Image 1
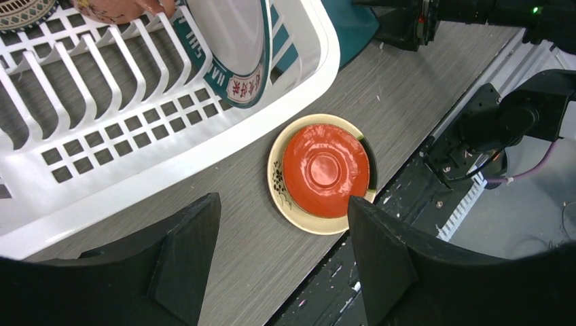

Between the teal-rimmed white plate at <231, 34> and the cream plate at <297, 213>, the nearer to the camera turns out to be the teal-rimmed white plate.
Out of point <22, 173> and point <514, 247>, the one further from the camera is point <514, 247>.
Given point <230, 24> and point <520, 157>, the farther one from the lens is point <520, 157>.
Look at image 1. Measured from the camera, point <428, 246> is 78 mm away.
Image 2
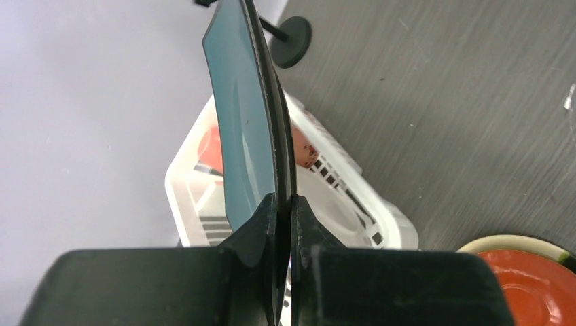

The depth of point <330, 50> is 548 mm.
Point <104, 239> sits 697 mm from the camera.
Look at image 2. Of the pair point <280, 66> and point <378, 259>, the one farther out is point <280, 66>.
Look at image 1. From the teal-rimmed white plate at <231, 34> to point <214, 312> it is 292 mm.
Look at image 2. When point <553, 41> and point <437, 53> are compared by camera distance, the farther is point <437, 53>.
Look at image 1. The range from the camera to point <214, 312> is 325 mm.
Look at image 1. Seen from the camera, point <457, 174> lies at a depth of 447 mm.
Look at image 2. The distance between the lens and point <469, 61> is 381 mm.
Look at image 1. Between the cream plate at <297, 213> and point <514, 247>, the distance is 394 mm.
